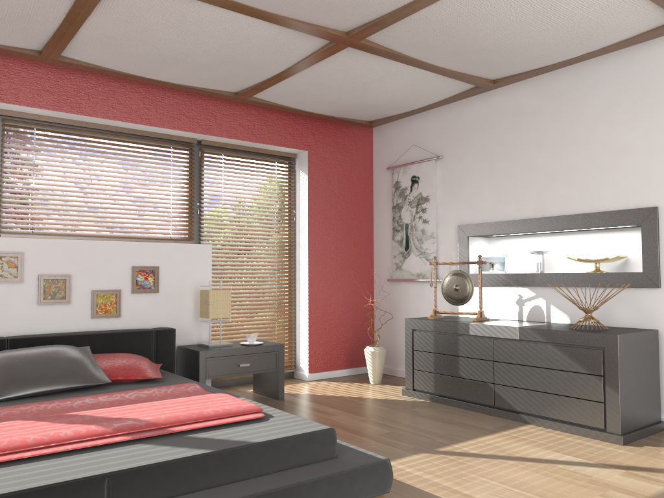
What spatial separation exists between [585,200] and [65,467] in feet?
11.6

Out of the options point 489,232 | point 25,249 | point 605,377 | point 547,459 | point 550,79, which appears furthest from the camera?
point 489,232

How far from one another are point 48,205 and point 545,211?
363 cm

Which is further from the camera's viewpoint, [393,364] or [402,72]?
[393,364]

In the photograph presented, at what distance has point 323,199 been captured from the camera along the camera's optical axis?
5393 millimetres

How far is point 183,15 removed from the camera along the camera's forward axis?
122 inches

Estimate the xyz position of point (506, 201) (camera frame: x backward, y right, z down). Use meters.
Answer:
(-4.51, 1.37, -0.37)

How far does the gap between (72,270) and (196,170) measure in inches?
54.1

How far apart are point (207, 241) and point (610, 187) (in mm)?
3144

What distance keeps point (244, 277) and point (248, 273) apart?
0.37 feet

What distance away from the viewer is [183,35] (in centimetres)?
332

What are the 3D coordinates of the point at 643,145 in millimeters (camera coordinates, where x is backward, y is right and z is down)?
(-3691, 2000, -664)

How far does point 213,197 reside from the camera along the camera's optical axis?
4.93m

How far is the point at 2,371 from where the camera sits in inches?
117

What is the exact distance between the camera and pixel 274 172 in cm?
536

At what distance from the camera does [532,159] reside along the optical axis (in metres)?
4.34

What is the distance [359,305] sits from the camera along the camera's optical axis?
5.61 metres

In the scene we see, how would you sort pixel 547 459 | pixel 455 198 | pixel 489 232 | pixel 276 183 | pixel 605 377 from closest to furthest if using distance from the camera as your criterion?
1. pixel 547 459
2. pixel 605 377
3. pixel 489 232
4. pixel 455 198
5. pixel 276 183

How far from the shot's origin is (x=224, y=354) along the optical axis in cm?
413

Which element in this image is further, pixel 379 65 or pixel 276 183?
pixel 276 183

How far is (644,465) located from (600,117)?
89.0 inches

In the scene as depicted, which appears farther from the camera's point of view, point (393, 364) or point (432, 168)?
point (393, 364)

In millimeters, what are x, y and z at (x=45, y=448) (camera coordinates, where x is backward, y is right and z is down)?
(-2042, -1019, 708)
